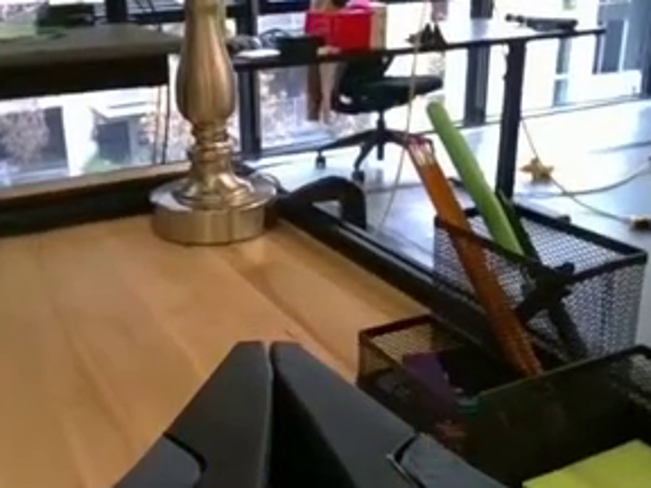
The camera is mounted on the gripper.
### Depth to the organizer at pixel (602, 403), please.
395 millimetres.

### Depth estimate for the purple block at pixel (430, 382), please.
435 millimetres.

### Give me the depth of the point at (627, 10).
4911 millimetres.

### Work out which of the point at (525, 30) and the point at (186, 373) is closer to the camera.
The point at (186, 373).

